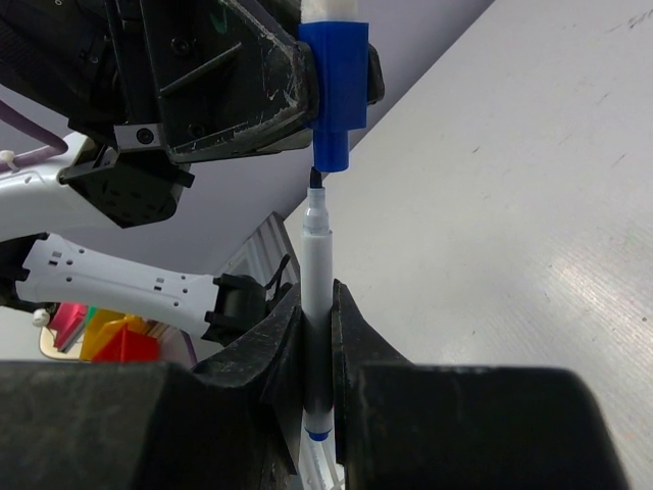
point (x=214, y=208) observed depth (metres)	0.752
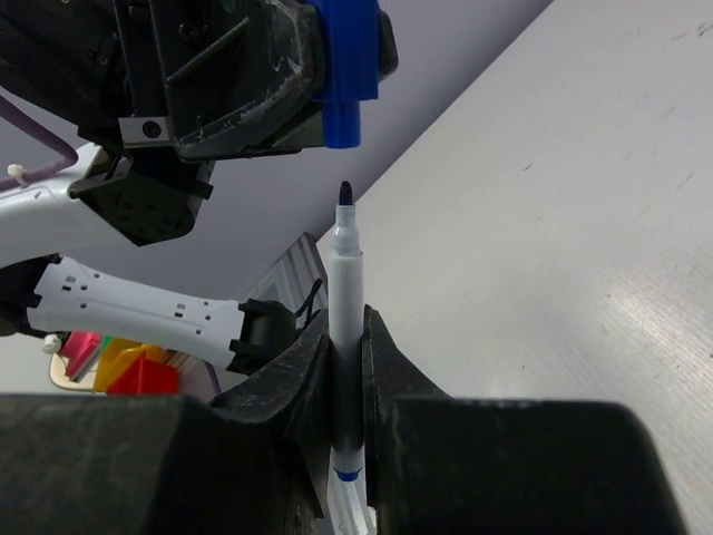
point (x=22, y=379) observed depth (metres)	2.106
